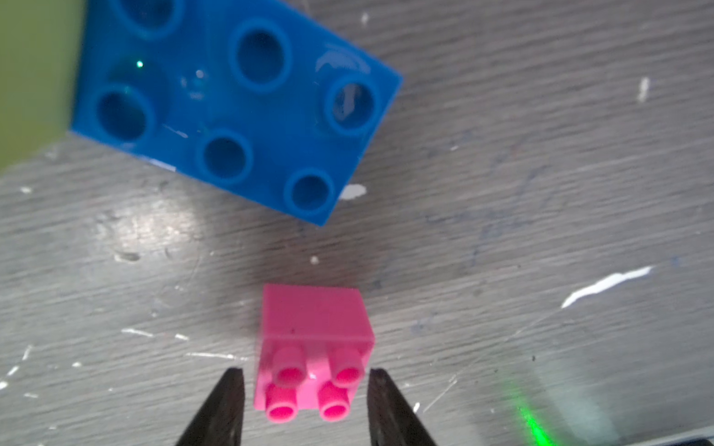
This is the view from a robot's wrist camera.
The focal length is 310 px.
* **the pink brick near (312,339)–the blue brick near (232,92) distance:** 2.5 inches
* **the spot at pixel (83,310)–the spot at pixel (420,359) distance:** 4.8 inches
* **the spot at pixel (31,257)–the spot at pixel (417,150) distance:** 4.2 inches
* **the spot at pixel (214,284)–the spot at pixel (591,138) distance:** 4.6 inches
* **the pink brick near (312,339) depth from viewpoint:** 3.3 inches
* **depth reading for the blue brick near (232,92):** 1.8 inches
